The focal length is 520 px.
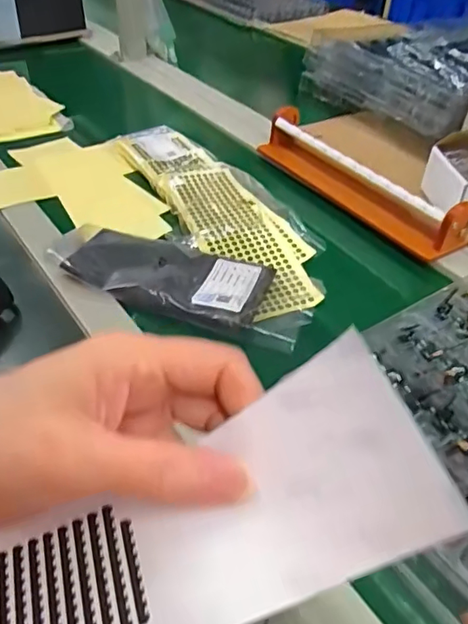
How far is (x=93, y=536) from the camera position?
0.19 metres

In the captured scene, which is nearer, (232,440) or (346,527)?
(346,527)

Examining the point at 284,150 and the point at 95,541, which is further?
the point at 284,150

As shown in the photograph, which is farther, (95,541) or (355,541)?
(95,541)

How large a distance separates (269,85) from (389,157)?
22.71 inches

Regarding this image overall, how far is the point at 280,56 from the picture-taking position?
1218mm

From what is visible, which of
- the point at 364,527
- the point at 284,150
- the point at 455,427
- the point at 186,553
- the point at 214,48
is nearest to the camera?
the point at 364,527

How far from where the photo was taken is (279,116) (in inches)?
26.53

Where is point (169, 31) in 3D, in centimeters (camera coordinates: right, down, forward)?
(-11.8, -51.5, 95.6)

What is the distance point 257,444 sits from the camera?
0.588 feet

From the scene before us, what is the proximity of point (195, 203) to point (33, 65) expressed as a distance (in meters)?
0.61

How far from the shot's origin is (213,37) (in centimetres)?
121.0

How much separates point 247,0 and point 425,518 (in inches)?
60.32

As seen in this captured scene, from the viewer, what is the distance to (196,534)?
0.580 ft

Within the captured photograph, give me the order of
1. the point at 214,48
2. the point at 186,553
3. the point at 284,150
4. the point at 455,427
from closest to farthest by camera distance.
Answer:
the point at 186,553
the point at 455,427
the point at 284,150
the point at 214,48

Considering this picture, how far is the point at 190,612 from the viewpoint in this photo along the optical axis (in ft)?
0.54

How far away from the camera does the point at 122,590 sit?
177 millimetres

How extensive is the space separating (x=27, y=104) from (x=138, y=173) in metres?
0.30

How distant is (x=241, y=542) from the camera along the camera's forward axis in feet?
0.56

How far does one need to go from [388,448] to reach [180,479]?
0.226ft

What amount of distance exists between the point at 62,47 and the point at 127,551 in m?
1.05

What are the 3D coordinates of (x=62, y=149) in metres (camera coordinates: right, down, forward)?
(-0.231, -0.219, 0.698)

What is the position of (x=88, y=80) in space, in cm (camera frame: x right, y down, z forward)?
(-26.2, -41.6, 93.2)
